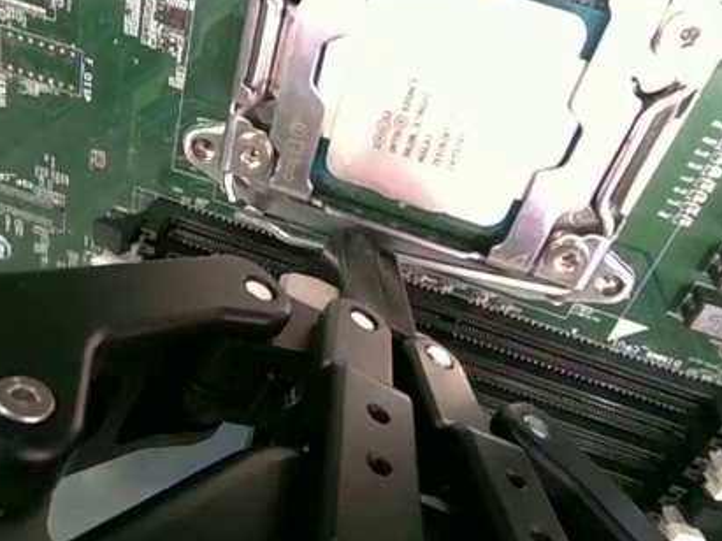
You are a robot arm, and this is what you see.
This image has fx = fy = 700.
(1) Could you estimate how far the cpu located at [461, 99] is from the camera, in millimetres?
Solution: 135 millimetres
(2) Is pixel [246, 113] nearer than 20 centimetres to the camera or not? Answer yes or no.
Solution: yes
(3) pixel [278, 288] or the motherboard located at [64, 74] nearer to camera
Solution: pixel [278, 288]
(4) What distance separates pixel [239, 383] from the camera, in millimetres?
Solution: 110 millimetres
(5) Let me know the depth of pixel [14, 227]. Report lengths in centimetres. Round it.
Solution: 18 centimetres
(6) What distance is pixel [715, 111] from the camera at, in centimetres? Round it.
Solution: 14 centimetres
